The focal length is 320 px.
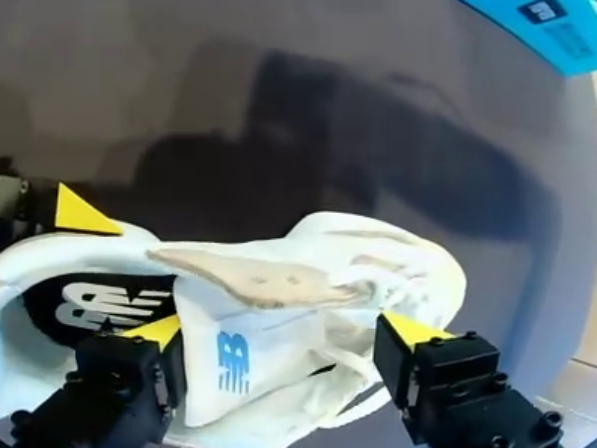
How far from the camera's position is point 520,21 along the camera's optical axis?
26.4 cm

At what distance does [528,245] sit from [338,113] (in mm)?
322

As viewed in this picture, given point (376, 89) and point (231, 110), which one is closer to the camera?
point (231, 110)

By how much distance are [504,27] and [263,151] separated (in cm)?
37.2

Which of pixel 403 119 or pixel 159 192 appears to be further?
pixel 403 119

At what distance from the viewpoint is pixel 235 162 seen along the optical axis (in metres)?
0.189

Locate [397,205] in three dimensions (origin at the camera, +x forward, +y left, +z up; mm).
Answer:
(239, -77, 13)

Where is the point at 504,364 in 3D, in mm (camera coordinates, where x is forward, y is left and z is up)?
(357, -296, -209)

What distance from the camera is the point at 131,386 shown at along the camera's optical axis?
0.066 m

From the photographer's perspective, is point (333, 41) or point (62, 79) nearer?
point (62, 79)

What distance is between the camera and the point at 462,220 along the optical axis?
10.76 inches

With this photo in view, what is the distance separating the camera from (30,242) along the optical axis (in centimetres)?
8.6

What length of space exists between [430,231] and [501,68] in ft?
0.755

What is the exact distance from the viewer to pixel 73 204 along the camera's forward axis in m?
0.118

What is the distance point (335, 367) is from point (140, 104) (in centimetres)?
17.4

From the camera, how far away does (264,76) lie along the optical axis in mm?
188

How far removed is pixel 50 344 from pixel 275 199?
0.162 meters

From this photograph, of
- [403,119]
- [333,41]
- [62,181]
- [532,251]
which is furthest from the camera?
[532,251]

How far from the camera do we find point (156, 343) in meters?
0.082

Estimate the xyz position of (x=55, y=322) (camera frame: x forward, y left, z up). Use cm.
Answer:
(12.1, 12.2, -5.3)

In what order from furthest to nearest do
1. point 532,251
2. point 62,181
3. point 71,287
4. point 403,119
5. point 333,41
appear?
point 532,251, point 403,119, point 333,41, point 62,181, point 71,287

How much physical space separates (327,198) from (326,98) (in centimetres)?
6.9

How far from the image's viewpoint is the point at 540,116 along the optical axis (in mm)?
335
